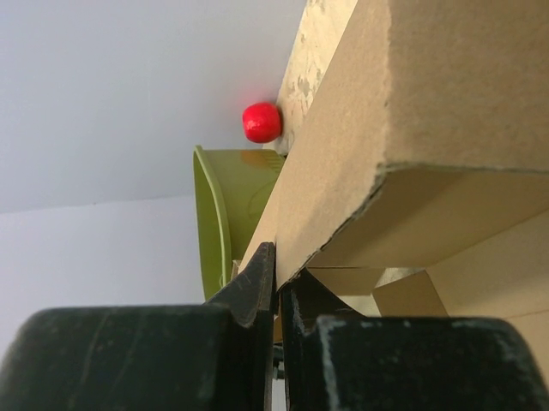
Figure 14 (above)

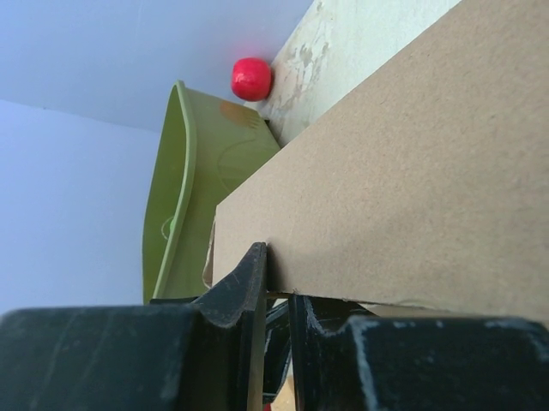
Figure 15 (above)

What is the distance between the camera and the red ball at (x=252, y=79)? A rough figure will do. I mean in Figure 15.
59 centimeters
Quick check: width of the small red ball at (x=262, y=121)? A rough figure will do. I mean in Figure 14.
7 centimeters
